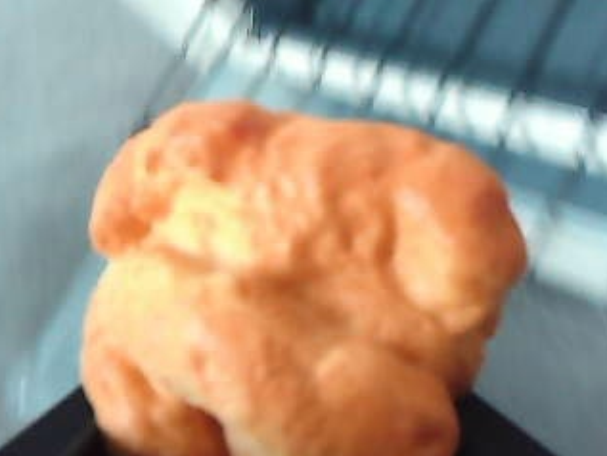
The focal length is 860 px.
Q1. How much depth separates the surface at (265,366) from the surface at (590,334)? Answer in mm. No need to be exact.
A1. 209

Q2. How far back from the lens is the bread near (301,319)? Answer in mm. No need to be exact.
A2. 89

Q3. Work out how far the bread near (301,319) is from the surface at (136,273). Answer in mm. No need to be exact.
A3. 19

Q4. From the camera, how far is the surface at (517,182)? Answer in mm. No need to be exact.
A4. 324

